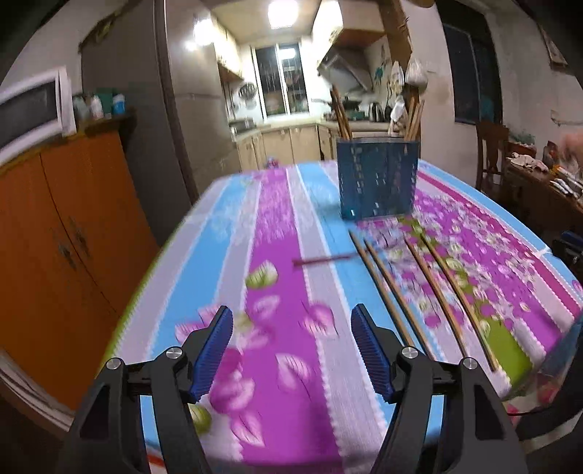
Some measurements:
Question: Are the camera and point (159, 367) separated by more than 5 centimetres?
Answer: Yes.

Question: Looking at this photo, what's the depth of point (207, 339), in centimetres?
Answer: 8.4 centimetres.

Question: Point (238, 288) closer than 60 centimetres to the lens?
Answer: Yes.

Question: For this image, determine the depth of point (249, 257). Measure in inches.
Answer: 13.3 inches.

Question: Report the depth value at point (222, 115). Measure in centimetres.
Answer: 110.8 centimetres.

